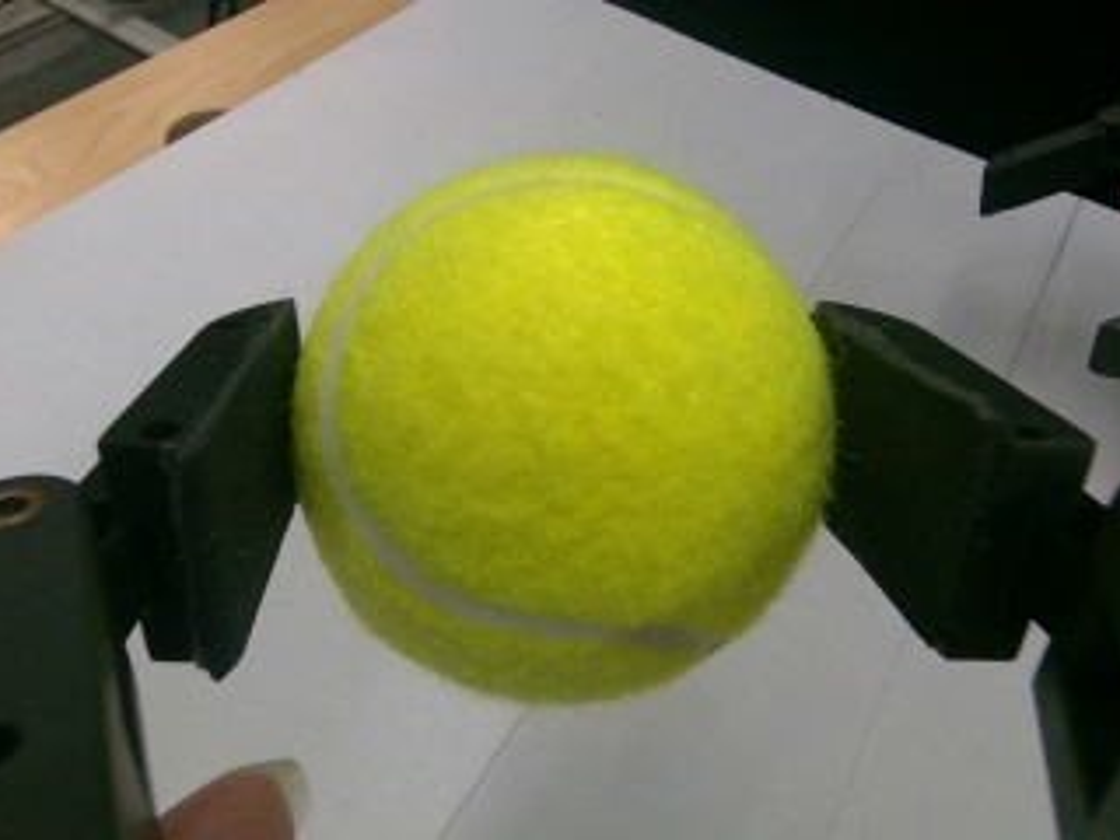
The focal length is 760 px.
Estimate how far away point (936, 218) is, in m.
0.405
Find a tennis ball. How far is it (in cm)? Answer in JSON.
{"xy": [561, 404], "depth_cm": 8.2}
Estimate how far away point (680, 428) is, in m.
0.083
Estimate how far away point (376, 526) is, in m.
0.089
